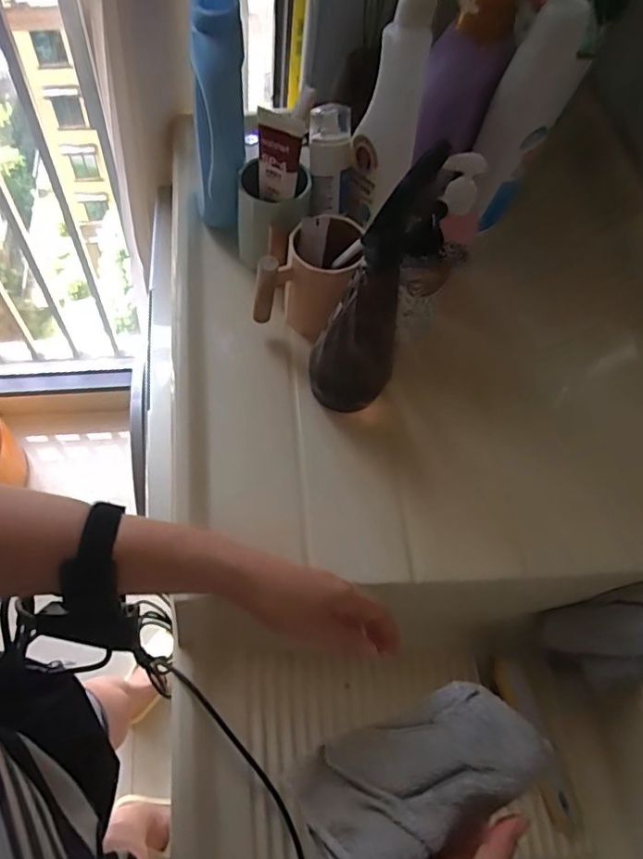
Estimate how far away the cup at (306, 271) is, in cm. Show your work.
Endpoints: (344, 217), (300, 337)
Physical size ~ 14.0 cm
Size in the image = sqrt((344 - 300)**2 + (337 - 217)**2) = 128 px
Focal length ~ 550 px
Distance = focal length * physical size / size in the image = 550 * 14.0 / 128 = 60.2 cm
